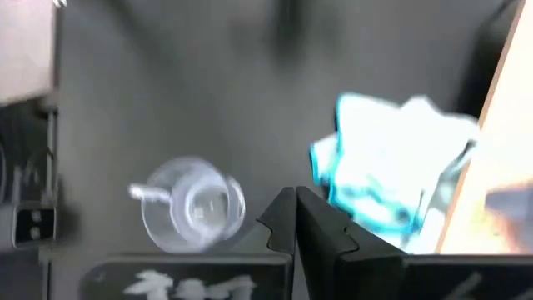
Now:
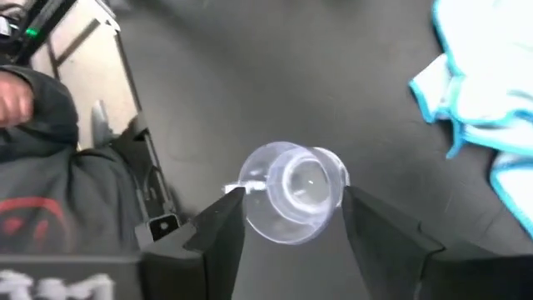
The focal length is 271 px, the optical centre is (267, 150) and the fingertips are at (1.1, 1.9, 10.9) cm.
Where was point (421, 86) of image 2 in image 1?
[317, 153]
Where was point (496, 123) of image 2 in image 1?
[355, 193]
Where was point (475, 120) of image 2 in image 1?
[344, 187]
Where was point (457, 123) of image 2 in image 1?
[332, 186]
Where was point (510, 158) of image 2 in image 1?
[359, 221]
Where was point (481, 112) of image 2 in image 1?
[349, 182]
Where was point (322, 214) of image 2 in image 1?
[210, 239]
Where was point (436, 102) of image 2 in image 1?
[324, 167]
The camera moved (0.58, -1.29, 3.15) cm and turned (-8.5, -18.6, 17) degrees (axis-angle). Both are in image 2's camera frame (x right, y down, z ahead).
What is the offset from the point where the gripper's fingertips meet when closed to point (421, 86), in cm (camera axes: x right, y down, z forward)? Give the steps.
Match in image 1: (317, 153)
Lens distortion: small, but the parallax is too slight for a reliable depth
Estimated depth ≈ 21.4 cm
Right of the camera = (x - centre x) · depth / focal length = (421 - 267) · 21.4 / 271 = 12.2 cm
Down from the camera = (y - centre y) · depth / focal length = (86 - 150) · 21.4 / 271 = -5.1 cm
From the fingertips = (right, down, depth) - fingertips = (12.2, -5.1, 21.4) - (1.1, 1.9, 10.9) = (11.1, -7.0, 10.5) cm
Would closing now pinch that exact spot? no
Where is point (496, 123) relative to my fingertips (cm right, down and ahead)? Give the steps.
Match in image 1: (355, 193)
Lens distortion: small, but the parallax is too slight for a reliable depth
Estimated depth ≈ 17.4 cm
Right of the camera ≈ 14.9 cm
Down from the camera ≈ -1.7 cm
From the fingertips = (right, down, depth) - fingertips = (14.9, -1.7, 17.4) - (1.1, 1.9, 10.9) = (13.8, -3.6, 6.5) cm
Would closing now pinch that exact spot? no
